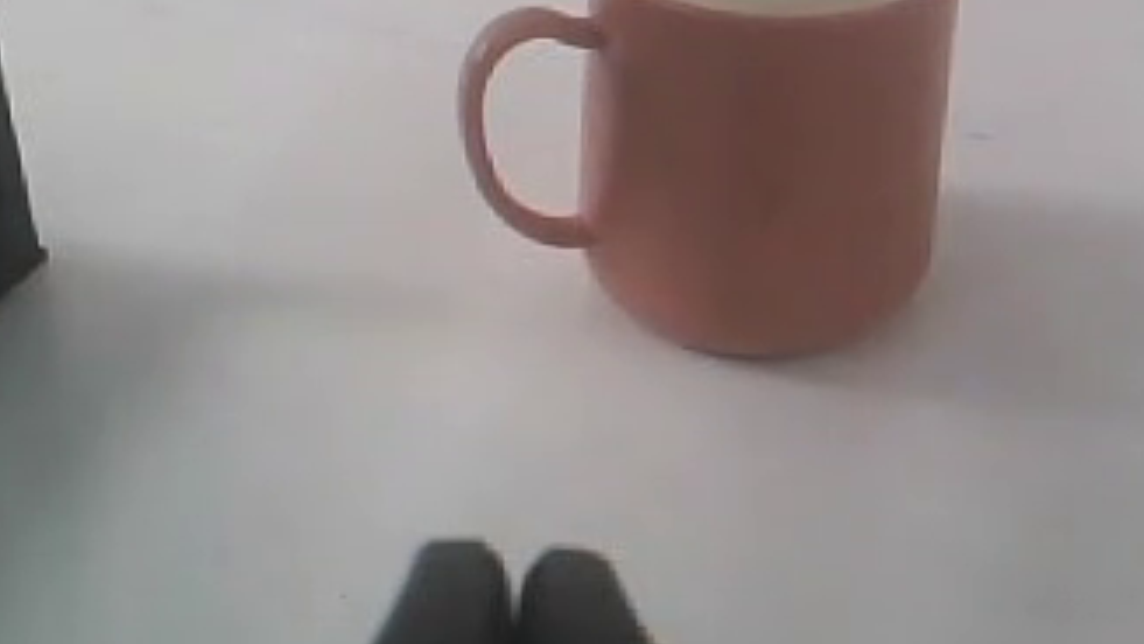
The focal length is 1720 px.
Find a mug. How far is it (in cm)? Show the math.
Pixel: (767, 229)
Endpoints: (464, 76), (944, 129)
Size in the image = sqrt((944 - 464)^2 + (129 - 76)^2) = 483 px
Real size ≈ 10.9 cm
Depth = focal length * real size / size in the image = 1720 * 10.9 / 483 = 38.8 cm
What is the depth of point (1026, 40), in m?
0.535
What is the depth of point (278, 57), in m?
0.543
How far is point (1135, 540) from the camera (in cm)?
35.1
